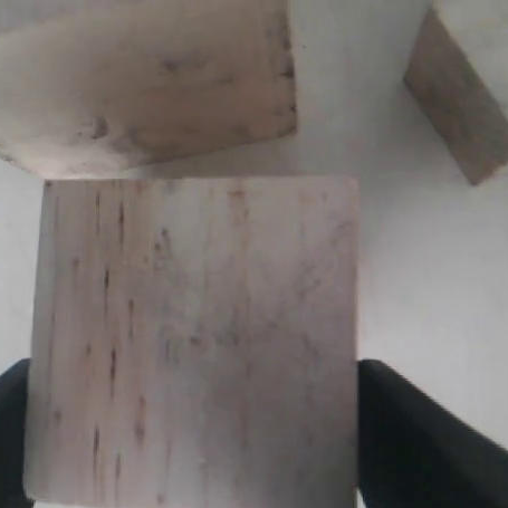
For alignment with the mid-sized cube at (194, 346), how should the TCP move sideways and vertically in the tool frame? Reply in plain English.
Just 0.1 inches left and 1.0 inches up.
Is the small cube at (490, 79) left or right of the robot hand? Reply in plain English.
That's right.
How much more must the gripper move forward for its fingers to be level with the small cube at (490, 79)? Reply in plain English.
Roughly 0.6 inches ahead of the tips.
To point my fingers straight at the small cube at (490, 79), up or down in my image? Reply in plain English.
Up, as the camera sees it.
